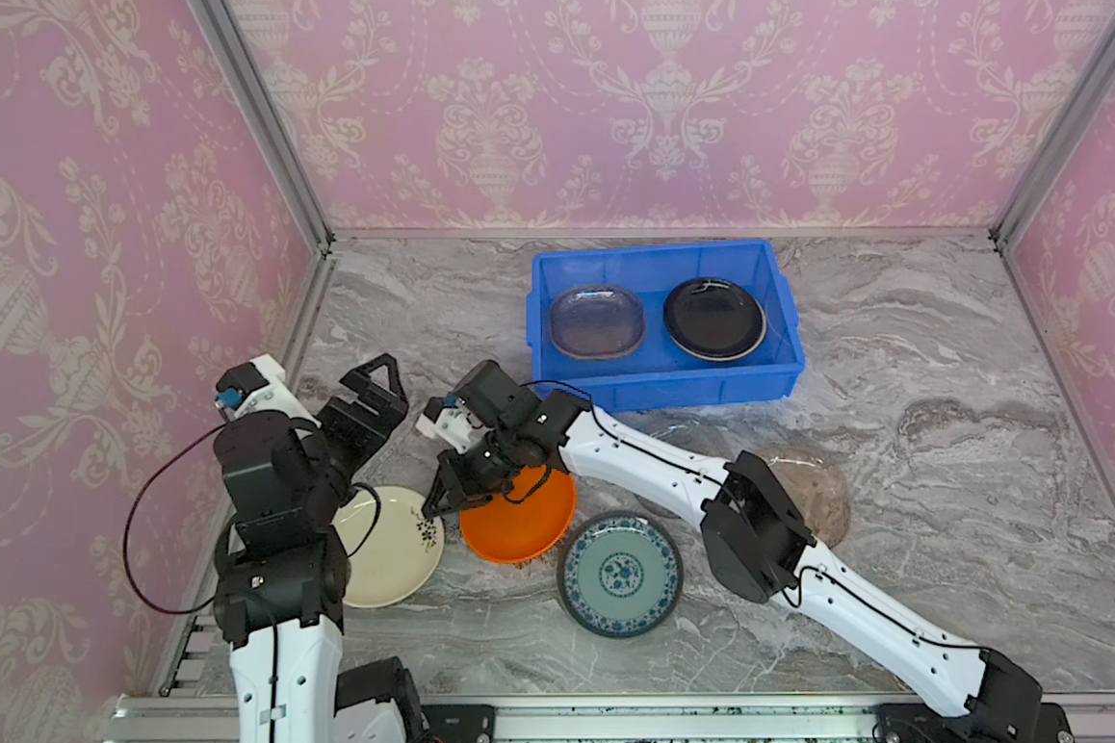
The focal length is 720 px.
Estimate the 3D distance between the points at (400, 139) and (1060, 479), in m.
1.07
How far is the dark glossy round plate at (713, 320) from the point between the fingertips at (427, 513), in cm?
48.5
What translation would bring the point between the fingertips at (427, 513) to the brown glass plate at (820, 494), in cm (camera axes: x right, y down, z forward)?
50.9, -1.9, 2.2
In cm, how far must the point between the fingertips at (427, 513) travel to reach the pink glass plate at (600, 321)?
36.8
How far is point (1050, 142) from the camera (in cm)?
110.4
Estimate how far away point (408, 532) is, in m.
0.91
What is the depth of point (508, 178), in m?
1.19
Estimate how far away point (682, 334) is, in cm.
106.5
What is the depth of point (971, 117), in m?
1.09
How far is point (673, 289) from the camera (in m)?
1.12
